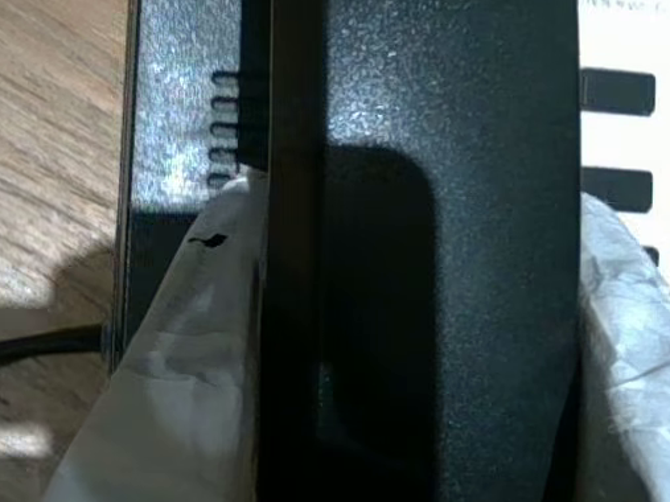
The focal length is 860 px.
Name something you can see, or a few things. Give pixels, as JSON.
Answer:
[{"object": "phone handset", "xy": [428, 23]}]

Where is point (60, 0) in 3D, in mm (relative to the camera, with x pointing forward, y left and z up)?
(187, 60, 55)

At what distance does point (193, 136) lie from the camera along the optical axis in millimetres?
127

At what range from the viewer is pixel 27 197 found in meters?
0.183

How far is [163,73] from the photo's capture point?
0.417 feet

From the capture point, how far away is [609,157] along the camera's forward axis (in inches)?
5.45

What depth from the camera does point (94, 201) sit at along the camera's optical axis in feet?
0.605

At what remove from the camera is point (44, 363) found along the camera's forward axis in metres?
0.180

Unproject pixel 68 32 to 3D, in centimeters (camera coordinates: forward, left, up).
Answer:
(18.7, 5.8, 4.8)

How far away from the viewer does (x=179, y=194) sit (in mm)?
126

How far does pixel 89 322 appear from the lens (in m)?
0.183
